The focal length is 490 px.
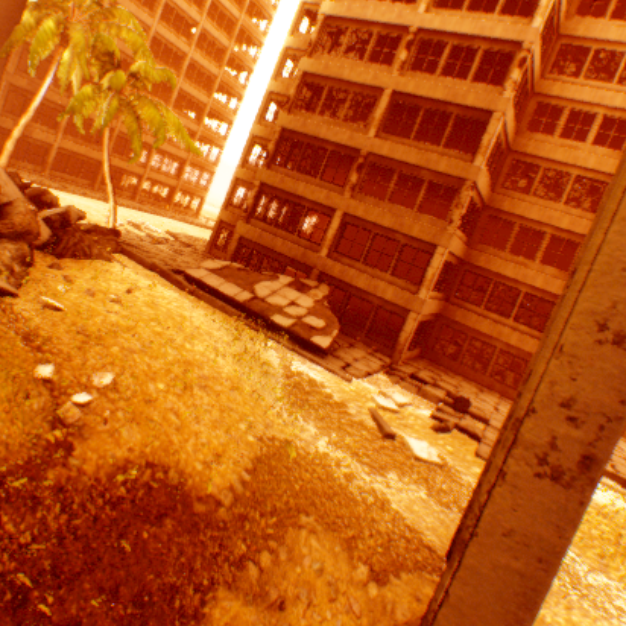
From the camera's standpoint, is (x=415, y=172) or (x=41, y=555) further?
(x=415, y=172)

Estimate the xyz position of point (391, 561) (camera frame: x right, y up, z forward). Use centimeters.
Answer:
(143, -469, 1043)

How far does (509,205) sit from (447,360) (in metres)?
8.37

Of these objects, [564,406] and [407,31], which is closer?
[564,406]

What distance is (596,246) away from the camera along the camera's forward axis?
23.7ft

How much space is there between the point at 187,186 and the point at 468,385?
3656cm

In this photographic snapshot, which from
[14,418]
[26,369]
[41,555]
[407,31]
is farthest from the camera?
[407,31]

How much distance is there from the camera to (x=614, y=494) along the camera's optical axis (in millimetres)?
17917

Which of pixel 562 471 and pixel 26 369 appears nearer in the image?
pixel 562 471

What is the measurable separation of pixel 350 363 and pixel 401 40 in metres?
15.1

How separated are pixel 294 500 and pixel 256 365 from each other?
554 cm

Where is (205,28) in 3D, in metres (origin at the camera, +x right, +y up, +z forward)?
(-10.07, 26.87, 41.71)

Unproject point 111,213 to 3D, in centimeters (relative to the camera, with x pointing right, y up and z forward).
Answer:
(-963, 477, 2184)

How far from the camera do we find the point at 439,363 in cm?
2642

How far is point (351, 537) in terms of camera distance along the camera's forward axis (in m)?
10.3

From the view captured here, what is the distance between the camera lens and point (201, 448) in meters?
9.68

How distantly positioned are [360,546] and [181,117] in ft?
143

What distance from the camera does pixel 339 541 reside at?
10102mm

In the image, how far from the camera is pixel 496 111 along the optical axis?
66.0 ft

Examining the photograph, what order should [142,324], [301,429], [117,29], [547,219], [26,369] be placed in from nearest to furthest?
1. [26,369]
2. [142,324]
3. [301,429]
4. [117,29]
5. [547,219]

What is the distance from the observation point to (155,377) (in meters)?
10.2

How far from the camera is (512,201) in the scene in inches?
974

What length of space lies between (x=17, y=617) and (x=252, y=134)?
2880 centimetres
